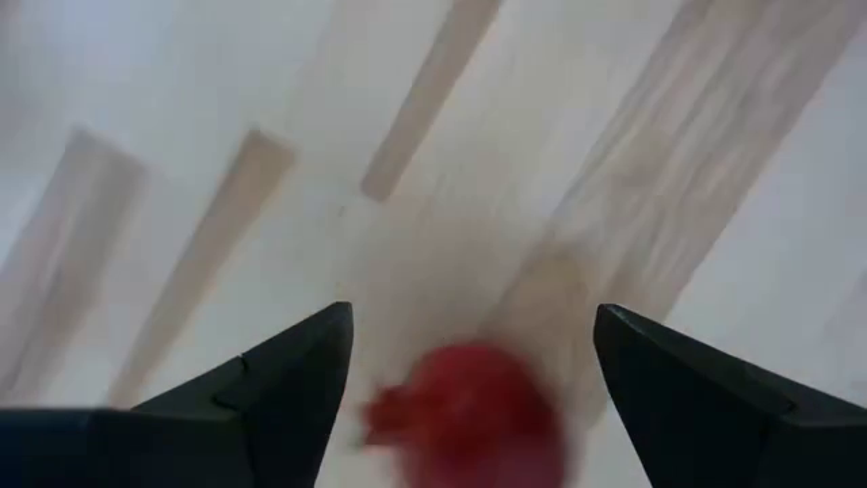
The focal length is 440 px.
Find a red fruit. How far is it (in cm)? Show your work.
Pixel: (466, 399)
Opposite edges: (365, 414), (558, 414)
Span in the image = 558 - 365 = 193 px
True span ≈ 5.7 cm
Depth = focal length * true span / span in the image = 440 * 5.7 / 193 = 13.0 cm
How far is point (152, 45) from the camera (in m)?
0.12
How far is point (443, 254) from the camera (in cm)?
12.5
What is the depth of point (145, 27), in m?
0.12
